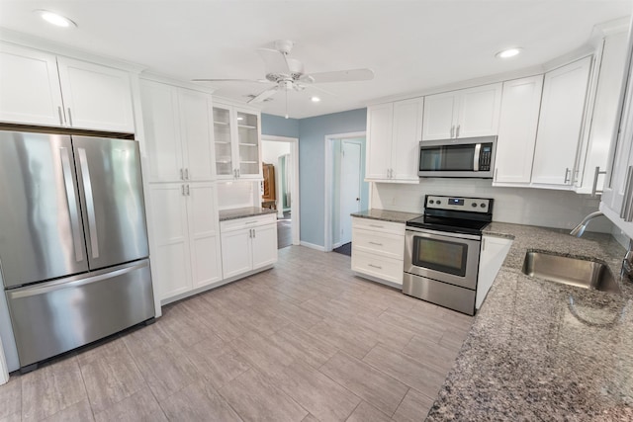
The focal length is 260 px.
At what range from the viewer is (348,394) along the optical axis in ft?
5.94

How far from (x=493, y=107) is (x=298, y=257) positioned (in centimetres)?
351

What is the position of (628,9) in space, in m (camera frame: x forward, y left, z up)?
(1.55, -1.88, 1.22)

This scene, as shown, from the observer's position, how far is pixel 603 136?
1.86 meters

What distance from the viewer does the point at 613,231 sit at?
2.26m

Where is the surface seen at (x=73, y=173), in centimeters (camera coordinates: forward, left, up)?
(204, 193, 30)

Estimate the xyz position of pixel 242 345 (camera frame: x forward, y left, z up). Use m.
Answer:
(2.33, 0.67, -1.22)

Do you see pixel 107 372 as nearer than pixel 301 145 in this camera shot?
Yes

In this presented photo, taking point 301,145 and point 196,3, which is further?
point 301,145

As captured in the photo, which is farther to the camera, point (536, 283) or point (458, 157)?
point (458, 157)

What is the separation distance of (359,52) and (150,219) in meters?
2.50

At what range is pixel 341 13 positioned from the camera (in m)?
1.59

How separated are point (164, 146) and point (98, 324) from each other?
180 centimetres

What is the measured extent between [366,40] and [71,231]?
2.75m

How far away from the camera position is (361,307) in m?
2.94

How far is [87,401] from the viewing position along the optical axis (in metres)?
1.76

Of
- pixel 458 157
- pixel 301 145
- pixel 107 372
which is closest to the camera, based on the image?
pixel 107 372

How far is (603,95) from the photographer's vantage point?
74.0 inches

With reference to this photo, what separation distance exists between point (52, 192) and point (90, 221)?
32 centimetres

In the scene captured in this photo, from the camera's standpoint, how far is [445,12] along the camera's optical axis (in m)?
1.58

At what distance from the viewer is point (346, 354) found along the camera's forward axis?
7.25ft

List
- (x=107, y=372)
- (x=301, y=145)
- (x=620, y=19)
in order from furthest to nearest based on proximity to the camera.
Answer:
(x=301, y=145) → (x=107, y=372) → (x=620, y=19)

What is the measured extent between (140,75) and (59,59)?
2.03ft
